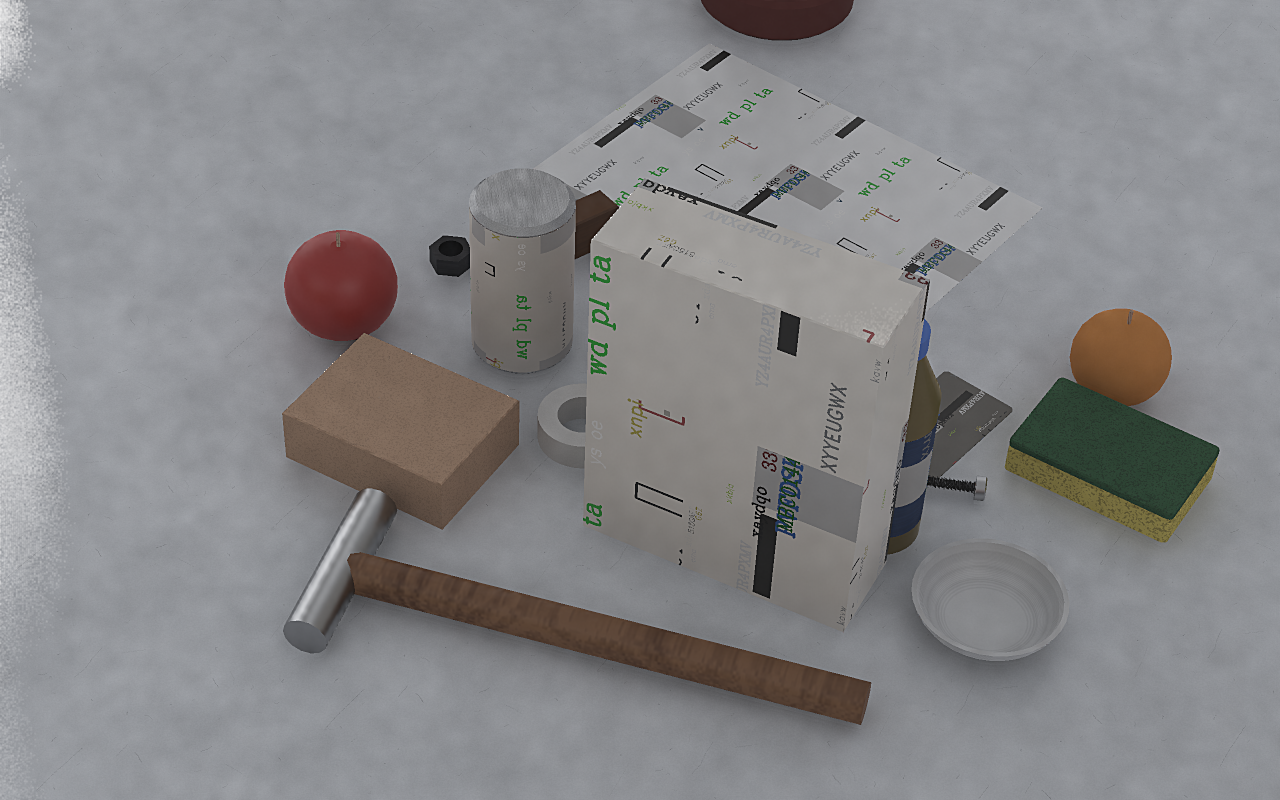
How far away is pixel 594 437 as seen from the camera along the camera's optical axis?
1400 mm

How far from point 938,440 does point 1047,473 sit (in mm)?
75

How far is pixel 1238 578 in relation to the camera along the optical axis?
1444 millimetres

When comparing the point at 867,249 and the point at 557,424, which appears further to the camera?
the point at 867,249

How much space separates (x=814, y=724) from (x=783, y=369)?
0.209 metres

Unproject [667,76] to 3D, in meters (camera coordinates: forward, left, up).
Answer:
(1.791, -0.020, 0.240)

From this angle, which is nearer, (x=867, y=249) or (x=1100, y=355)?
(x=1100, y=355)

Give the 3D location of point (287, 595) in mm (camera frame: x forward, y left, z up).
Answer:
(1408, 206, -114)

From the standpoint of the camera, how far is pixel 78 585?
55.42 inches

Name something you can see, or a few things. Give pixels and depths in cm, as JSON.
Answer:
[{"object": "nut", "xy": [450, 255], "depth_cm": 163.4}, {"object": "can", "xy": [522, 270], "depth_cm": 148.6}]

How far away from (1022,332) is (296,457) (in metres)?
0.486

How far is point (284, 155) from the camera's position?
170.7 centimetres

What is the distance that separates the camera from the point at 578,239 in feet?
5.328

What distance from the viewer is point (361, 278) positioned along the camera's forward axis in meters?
1.526

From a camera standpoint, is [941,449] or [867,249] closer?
[941,449]

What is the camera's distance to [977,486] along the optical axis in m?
1.474

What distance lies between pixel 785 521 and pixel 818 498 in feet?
0.109

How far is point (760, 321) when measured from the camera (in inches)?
50.30
